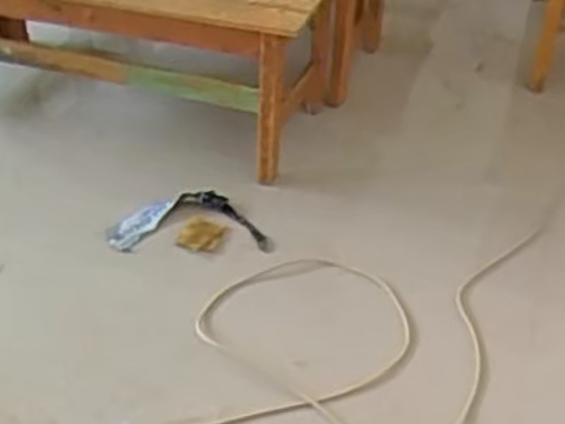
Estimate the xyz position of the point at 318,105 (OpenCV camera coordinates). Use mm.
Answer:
(93, -283, 2355)

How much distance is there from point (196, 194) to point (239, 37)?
378mm

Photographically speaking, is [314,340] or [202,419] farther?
[314,340]

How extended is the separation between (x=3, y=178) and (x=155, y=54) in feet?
1.536

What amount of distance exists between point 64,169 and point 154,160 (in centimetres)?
22.8

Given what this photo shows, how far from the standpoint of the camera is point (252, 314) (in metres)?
1.752

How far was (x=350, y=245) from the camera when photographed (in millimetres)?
1938

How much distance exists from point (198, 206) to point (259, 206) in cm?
14.5

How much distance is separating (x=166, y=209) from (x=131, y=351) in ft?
1.444

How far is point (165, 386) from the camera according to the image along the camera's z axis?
1.571 meters

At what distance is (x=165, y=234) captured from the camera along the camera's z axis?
1.915m

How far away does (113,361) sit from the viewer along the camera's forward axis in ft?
5.278

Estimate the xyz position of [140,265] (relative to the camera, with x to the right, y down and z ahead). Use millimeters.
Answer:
(-301, 114, 1826)

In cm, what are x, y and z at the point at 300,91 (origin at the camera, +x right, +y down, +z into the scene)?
(4.3, -30.3, 222.9)

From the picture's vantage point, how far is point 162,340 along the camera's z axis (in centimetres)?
165.4

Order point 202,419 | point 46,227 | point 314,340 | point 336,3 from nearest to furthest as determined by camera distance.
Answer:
point 202,419
point 314,340
point 46,227
point 336,3

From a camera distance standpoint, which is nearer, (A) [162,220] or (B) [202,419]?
(B) [202,419]

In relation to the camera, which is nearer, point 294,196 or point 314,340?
point 314,340

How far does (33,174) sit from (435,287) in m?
0.959

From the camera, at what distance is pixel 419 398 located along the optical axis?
159.0 centimetres

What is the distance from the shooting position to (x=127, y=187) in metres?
2.058

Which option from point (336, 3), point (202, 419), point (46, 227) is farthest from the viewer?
point (336, 3)

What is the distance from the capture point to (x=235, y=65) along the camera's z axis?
1.962 metres
